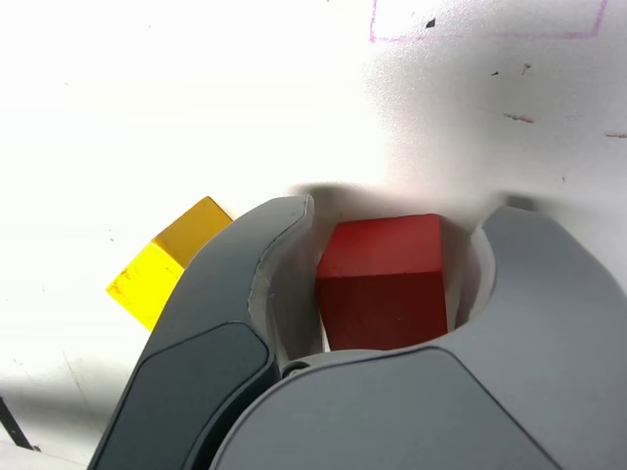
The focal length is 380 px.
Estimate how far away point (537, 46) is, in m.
0.11
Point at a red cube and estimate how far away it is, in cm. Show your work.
Position in the image: (382, 280)
Opposite edges: (315, 286), (443, 280)
Size in the image = sqrt((443 - 315)^2 + (286 - 280)^2) = 128 px
Actual size: about 3.8 cm
Distance from the camera = focal length * actual size / size in the image = 380 * 3.8 / 128 = 11.3 cm
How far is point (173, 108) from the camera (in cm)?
15.0
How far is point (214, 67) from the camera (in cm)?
13.8
